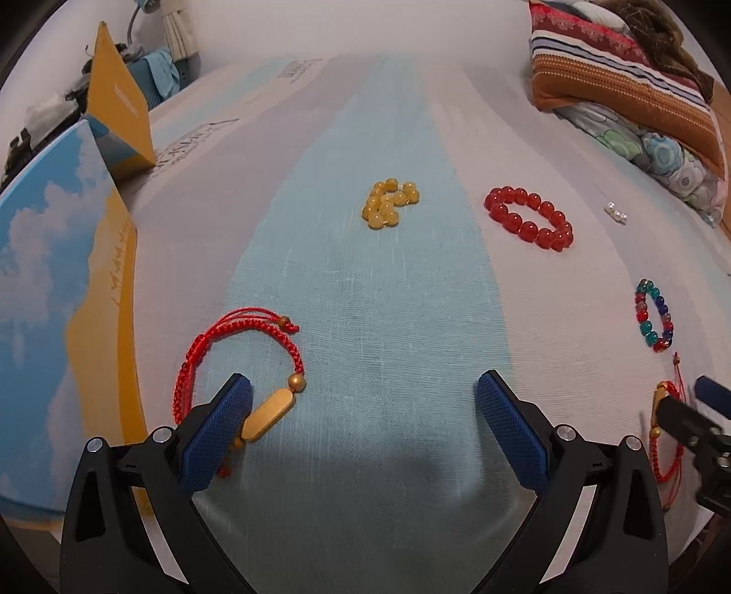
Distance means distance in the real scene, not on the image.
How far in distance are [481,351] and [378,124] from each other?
0.315m

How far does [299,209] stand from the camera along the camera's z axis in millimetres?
186

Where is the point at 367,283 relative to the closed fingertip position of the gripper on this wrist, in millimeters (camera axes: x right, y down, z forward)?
(2, -43, 16)

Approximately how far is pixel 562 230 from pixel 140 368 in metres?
0.296

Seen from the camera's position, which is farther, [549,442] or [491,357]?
[491,357]

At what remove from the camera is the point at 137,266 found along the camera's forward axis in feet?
0.520

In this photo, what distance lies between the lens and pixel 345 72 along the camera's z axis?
58.4cm

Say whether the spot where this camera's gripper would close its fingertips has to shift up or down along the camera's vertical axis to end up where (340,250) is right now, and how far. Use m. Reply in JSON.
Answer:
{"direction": "up", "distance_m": 0.064}

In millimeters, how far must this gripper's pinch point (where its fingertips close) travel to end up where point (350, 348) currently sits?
15

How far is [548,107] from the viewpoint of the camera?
50.8 cm

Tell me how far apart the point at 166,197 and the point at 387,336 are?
0.817 feet

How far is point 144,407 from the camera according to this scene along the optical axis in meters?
0.103

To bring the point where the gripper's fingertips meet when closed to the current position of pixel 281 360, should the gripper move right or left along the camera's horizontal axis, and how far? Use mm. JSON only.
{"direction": "left", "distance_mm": 36}

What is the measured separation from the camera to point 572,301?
0.461ft

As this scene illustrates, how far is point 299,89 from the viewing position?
1.633ft

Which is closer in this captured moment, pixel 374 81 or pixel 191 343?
pixel 191 343

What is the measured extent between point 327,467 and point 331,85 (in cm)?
68.8

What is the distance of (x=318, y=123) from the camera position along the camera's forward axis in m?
0.319

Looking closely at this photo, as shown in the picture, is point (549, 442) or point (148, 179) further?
point (148, 179)

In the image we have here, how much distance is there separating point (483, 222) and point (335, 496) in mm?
185

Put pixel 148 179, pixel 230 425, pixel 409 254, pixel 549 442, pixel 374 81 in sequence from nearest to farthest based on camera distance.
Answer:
pixel 549 442 → pixel 230 425 → pixel 409 254 → pixel 148 179 → pixel 374 81

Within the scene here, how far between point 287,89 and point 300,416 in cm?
69.1

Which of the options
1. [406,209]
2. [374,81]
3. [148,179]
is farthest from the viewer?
[374,81]

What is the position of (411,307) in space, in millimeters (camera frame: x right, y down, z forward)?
(24, 3, 139)

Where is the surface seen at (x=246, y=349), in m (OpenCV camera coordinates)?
(-0.055, 0.023, 0.123)

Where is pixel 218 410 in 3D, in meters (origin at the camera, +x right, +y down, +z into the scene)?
(-0.049, 0.037, 0.082)

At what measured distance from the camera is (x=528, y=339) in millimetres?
127
